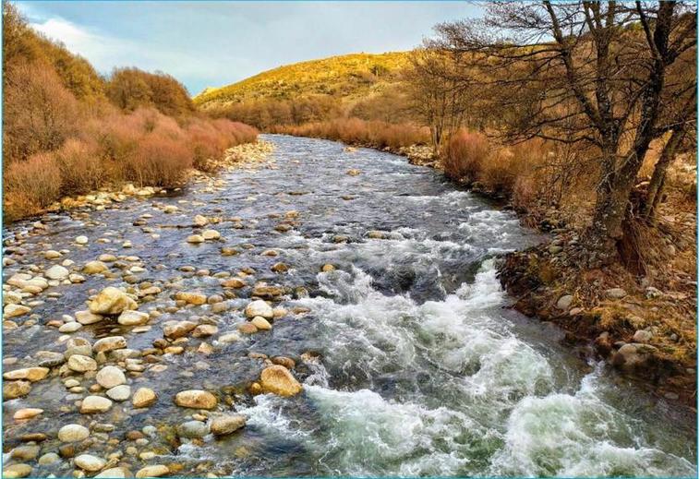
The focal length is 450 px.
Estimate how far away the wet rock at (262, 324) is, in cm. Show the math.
Opposite edges: (251, 323), (270, 323)
Physical size: about 26.0 cm
Apparent size = 270 - 251 = 19 px
Distance from the camera = focal length * physical size / apparent size = 450 * 26.0 / 19 = 615.8 cm
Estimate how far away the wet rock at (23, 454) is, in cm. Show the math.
Opposite edges: (11, 451), (39, 451)
Physical size: about 22.9 cm
Apparent size = 39 - 11 = 28 px
Distance from the camera = focal length * physical size / apparent size = 450 * 22.9 / 28 = 368.0 cm
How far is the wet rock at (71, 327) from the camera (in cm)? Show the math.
Opposite edges: (58, 329), (81, 325)
Physical size: about 29.2 cm
Apparent size = sqrt((81 - 58)^2 + (329 - 325)^2) = 23 px
Distance from the camera = focal length * physical size / apparent size = 450 * 29.2 / 23 = 571.3 cm
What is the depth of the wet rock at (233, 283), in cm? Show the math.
Opposite edges: (221, 283), (245, 283)
Physical size: about 37.8 cm
Apparent size = 245 - 221 = 24 px
Distance from the camera = focal length * physical size / apparent size = 450 * 37.8 / 24 = 708.8 cm
